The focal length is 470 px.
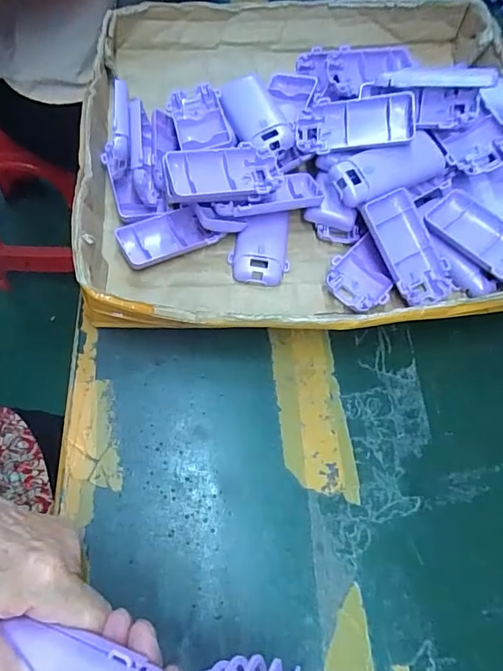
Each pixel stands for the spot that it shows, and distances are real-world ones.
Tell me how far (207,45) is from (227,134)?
0.639ft

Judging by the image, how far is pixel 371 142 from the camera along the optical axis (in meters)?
0.411

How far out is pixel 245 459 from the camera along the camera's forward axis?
13.55 inches

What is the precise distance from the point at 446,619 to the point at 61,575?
0.241 meters

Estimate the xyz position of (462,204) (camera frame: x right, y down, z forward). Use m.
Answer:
(0.173, -0.111, 0.423)

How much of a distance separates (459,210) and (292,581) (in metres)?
0.319

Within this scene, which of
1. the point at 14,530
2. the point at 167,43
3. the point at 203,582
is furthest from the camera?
the point at 167,43

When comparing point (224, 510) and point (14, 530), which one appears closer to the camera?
point (14, 530)

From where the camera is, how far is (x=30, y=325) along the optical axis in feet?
3.998

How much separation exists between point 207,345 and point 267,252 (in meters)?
0.094

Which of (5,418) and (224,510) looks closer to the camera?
(224,510)

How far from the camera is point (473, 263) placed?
1.346 feet

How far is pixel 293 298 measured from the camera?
1.314ft

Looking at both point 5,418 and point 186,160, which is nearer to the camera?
point 186,160

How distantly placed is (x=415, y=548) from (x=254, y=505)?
10.8 centimetres

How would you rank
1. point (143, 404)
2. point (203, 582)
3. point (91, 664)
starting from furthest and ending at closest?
point (143, 404)
point (203, 582)
point (91, 664)

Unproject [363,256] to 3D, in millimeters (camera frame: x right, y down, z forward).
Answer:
(91, -67, 414)

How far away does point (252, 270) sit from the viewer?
0.392 metres

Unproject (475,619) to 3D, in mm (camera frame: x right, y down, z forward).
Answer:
(135, 175, 325)

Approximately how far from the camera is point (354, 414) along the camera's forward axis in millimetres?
371

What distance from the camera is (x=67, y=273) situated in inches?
45.06

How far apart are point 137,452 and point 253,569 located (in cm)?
10.7

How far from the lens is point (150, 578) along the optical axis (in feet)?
0.991
